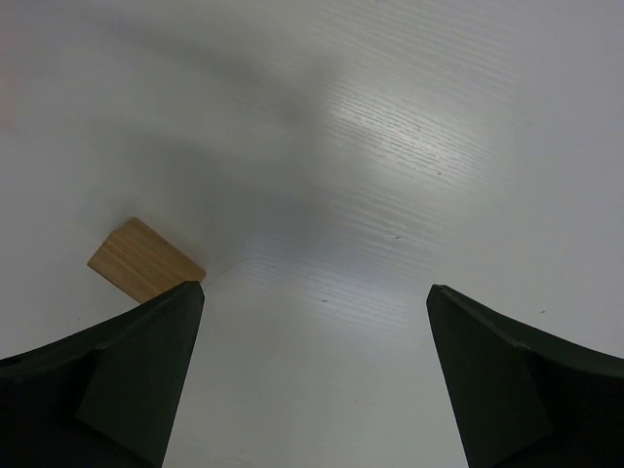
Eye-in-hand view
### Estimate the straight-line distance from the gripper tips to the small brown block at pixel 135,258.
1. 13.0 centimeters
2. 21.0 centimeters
1

